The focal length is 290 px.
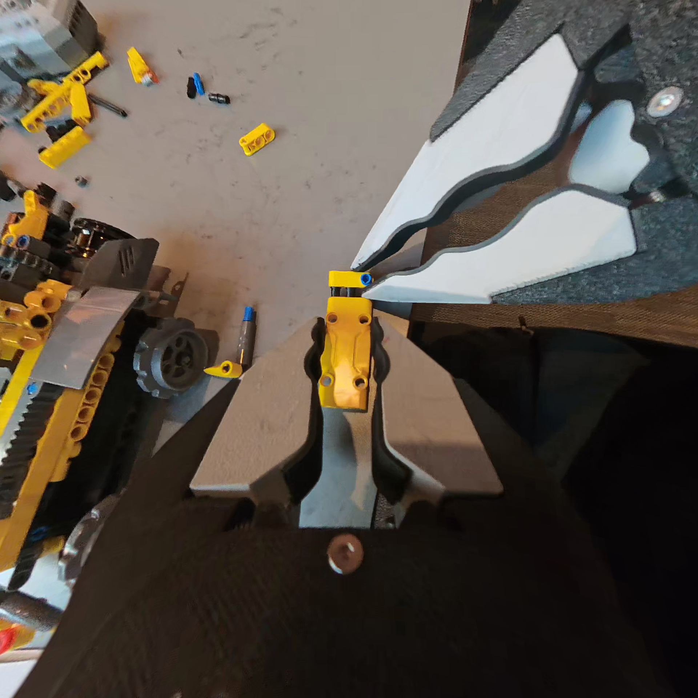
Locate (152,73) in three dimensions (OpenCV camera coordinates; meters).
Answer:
(-0.156, -0.218, 0.232)

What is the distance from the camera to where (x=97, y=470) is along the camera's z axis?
13.6 cm

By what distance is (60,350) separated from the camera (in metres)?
0.11

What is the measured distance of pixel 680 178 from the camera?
76 mm

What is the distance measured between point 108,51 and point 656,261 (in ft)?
1.38

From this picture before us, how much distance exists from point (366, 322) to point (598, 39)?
116mm

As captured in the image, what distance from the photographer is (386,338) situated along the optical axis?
0.12 meters

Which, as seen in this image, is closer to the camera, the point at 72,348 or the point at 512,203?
the point at 72,348

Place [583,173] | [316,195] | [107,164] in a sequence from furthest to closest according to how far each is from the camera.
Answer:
[107,164] → [316,195] → [583,173]

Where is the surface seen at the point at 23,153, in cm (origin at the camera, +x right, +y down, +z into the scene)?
(-26.8, -16.1, 24.1)

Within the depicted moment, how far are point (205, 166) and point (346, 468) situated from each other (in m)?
0.22

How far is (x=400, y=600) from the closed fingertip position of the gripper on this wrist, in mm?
120

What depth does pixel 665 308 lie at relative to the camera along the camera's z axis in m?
0.75

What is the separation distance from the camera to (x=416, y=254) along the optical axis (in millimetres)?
161

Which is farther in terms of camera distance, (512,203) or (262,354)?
(512,203)

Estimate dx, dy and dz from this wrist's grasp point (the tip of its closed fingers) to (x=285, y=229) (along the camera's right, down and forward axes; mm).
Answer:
(-39, -58, 28)

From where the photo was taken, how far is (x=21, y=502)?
112mm

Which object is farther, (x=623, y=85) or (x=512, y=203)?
(x=512, y=203)

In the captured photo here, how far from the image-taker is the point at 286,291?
0.17 m

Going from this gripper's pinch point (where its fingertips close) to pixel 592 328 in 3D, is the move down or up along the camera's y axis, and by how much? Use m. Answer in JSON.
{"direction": "up", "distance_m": 0.040}

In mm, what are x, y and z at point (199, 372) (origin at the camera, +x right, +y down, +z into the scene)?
(-79, 13, 155)

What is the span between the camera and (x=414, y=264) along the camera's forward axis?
0.526ft

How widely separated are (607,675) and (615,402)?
235mm

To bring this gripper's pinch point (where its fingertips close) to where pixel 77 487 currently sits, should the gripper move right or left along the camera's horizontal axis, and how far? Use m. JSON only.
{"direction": "left", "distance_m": 0.122}

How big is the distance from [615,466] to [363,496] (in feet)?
0.53

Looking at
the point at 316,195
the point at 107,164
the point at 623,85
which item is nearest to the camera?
the point at 623,85

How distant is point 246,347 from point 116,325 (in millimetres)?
58
